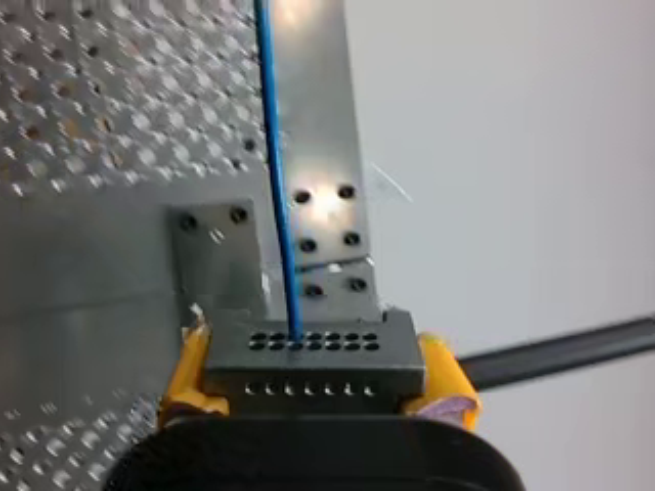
Using depth, how far is the spot at pixel 381,238 from the spot at pixel 623,307? -> 22.5 cm
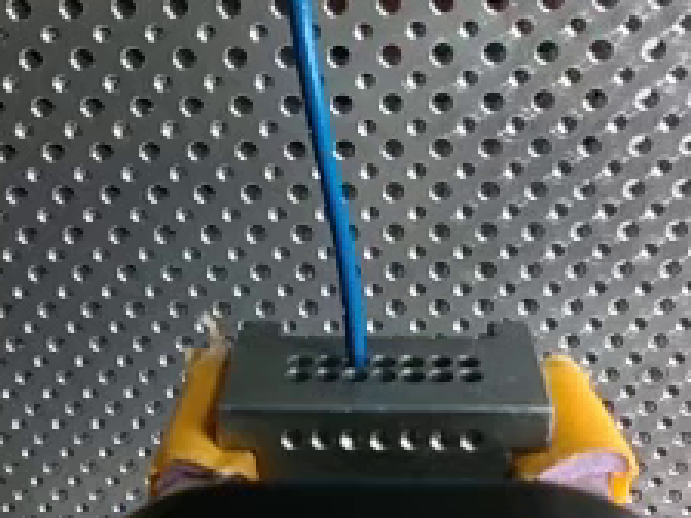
Using depth, how far is the spot at pixel 470,285 from the spot at pixel 4,460? -> 26.2 cm
